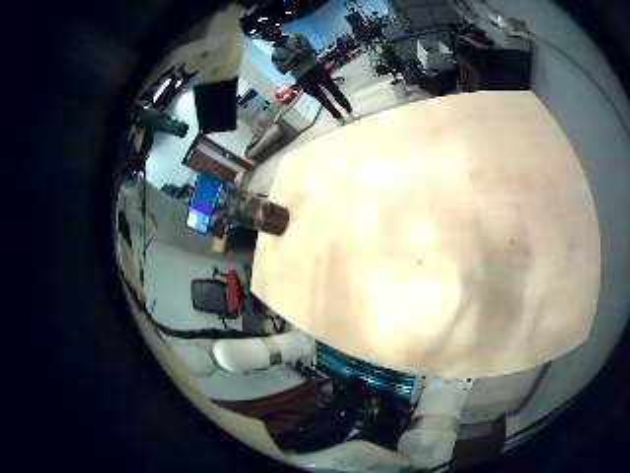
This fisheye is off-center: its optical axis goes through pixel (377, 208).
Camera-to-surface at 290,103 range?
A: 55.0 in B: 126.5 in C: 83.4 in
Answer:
C
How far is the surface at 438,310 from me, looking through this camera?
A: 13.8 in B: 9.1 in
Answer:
B
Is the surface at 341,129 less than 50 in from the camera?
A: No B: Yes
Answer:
B
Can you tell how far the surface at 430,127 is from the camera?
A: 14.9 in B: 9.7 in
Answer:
A
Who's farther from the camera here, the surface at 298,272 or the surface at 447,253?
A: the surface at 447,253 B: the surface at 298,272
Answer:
B
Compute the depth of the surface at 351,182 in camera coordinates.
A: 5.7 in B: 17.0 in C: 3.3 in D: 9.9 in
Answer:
B
